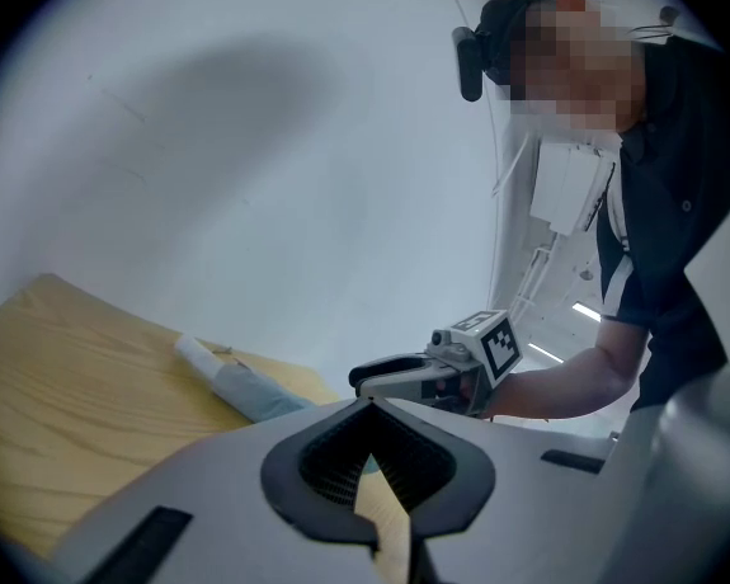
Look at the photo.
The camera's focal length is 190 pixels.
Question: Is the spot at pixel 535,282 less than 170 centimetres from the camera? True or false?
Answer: false

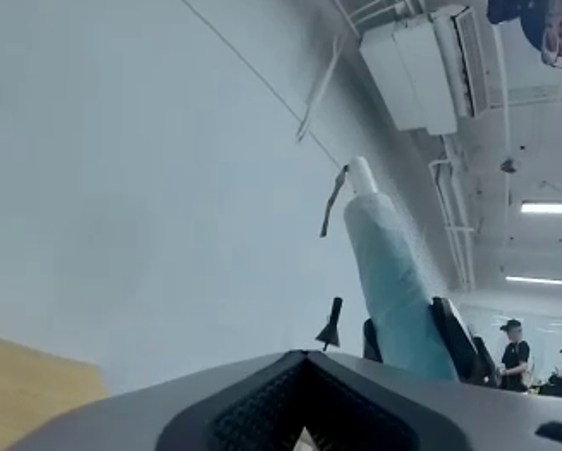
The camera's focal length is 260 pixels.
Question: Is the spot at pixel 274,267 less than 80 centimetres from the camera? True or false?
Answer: false

